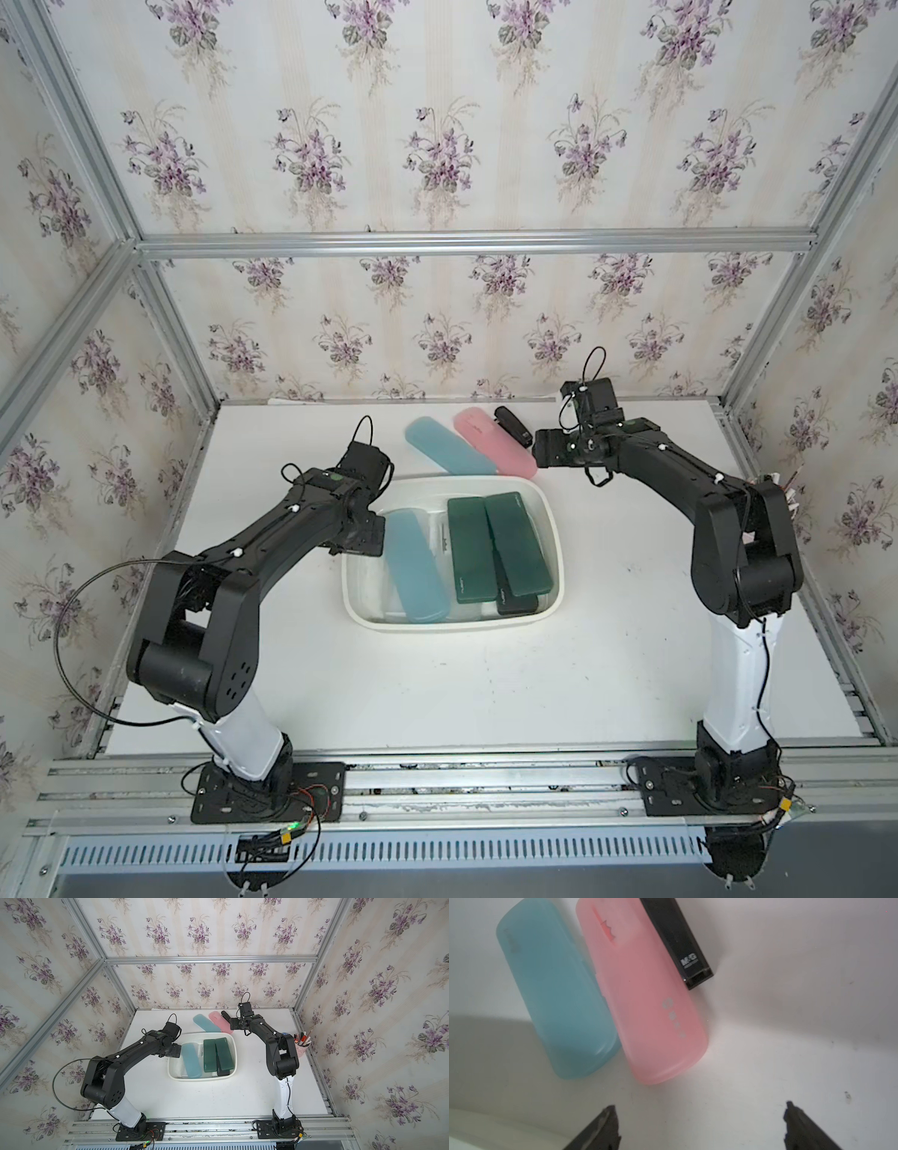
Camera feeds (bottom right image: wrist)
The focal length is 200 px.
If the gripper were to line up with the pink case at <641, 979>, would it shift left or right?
Left, no doubt.
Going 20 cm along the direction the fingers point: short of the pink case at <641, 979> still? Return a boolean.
false
